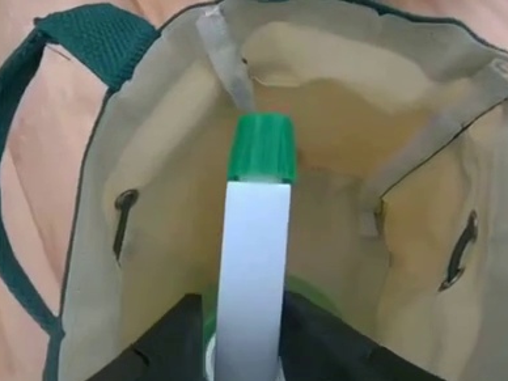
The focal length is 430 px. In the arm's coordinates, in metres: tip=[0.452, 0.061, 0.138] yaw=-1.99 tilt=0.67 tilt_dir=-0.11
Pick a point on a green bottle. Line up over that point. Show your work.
Green bottle: pixel (253, 249)
Spot straight below the gripper: (242, 309)
Offset right in the picture ≈ 0.005 m
Offset up in the picture ≈ 0.011 m
Picture right, in the arm's axes = (cos(yaw), sin(yaw)) = (cos(-1.99), sin(-1.99)) = (-0.407, -0.913)
Picture up, in the arm's axes = (-sin(yaw), cos(yaw)) = (0.913, -0.407)
Move = offset right · picture right + offset up · picture up = 0.005 · (-0.407, -0.913) + 0.011 · (0.913, -0.407) = (0.008, -0.009) m
Goal = tip + move = (0.452, 0.061) + (0.008, -0.009) = (0.460, 0.052) m
Length of the move = √(0.008² + (-0.009)²) = 0.012 m
Lined up to begin with (within 0.02 m)? 0.012 < 0.02, so yes
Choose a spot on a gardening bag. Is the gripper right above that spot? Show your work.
Gardening bag: pixel (310, 79)
Spot straight below the gripper: (242, 309)
Offset right in the picture ≈ 0.023 m
Offset up in the picture ≈ 0.084 m
Picture right, in the arm's axes = (cos(yaw), sin(yaw)) = (cos(-1.99), sin(-1.99)) = (-0.407, -0.913)
Picture up, in the arm's axes = (-sin(yaw), cos(yaw)) = (0.913, -0.407)
Move = offset right · picture right + offset up · picture up = 0.023 · (-0.407, -0.913) + 0.084 · (0.913, -0.407) = (0.067, -0.055) m
Goal = tip + move = (0.452, 0.061) + (0.067, -0.055) = (0.519, 0.006) m
Length of the move = √(0.067² + (-0.055)²) = 0.087 m
Lined up (within 0.02 m)? 0.087 ≥ 0.02, so no
